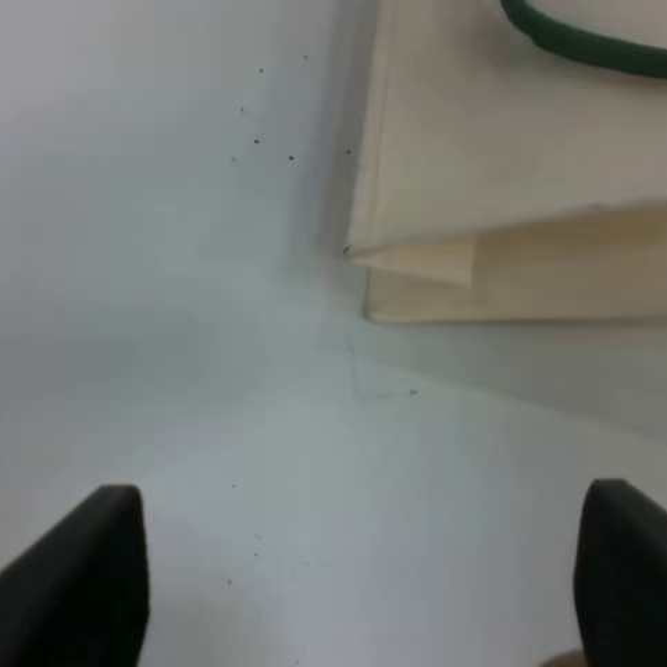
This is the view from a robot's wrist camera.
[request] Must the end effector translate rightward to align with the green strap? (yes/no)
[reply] Yes
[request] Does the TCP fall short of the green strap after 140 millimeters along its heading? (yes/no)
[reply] Yes
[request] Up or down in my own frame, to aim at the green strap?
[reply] up
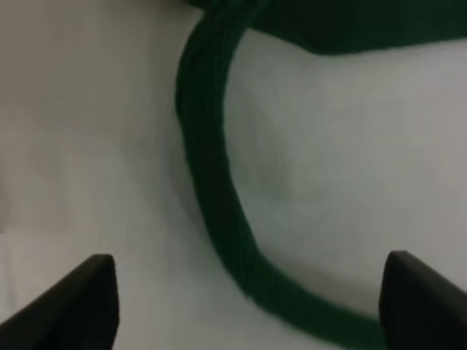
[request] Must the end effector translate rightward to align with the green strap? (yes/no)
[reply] No
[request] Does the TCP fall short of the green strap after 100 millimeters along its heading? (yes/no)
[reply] No
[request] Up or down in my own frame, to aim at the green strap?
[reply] up
